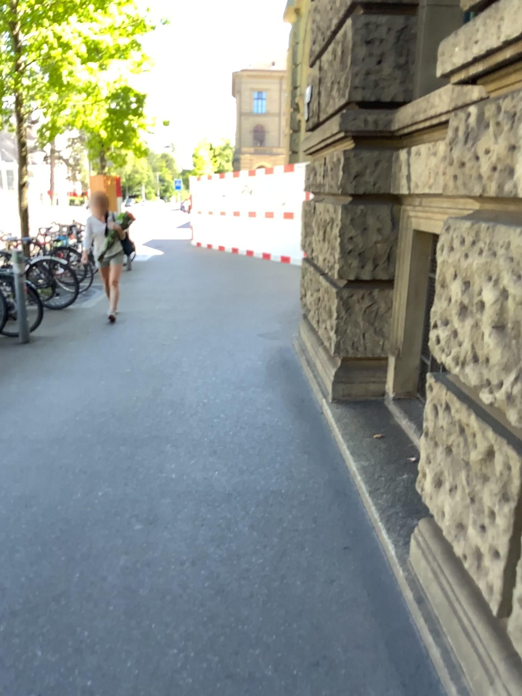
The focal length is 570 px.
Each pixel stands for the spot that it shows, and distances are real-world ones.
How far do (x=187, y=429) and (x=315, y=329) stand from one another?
1530mm

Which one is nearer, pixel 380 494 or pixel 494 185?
pixel 494 185

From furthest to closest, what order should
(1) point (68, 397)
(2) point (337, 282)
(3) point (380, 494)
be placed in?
(1) point (68, 397)
(2) point (337, 282)
(3) point (380, 494)

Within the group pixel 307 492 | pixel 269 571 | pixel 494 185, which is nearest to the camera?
pixel 494 185

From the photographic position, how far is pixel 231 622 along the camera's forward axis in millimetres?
1949

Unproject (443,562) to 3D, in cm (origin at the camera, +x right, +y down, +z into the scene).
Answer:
(57, 69, 182)

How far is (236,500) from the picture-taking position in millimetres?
2730

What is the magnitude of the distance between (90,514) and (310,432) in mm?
1408

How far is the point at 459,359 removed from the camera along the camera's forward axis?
1616 mm

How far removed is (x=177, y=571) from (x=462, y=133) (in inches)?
71.8

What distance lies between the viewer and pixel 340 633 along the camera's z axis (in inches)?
74.4

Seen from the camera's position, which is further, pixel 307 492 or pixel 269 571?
pixel 307 492

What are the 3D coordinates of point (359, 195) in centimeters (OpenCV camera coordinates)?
(58, -90, 342)

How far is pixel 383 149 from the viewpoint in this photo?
331 cm

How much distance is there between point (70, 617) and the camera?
1.99 m

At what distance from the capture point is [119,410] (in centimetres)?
391

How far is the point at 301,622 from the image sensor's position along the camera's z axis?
6.36ft

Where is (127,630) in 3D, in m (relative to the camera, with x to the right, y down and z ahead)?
(-0.45, 0.95, 1.92)

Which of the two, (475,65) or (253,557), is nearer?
(475,65)

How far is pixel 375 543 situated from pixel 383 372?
1.56 m

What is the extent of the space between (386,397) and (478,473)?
82.2 inches

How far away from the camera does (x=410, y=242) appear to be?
3.35 meters

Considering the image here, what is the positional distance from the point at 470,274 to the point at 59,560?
1.89 metres
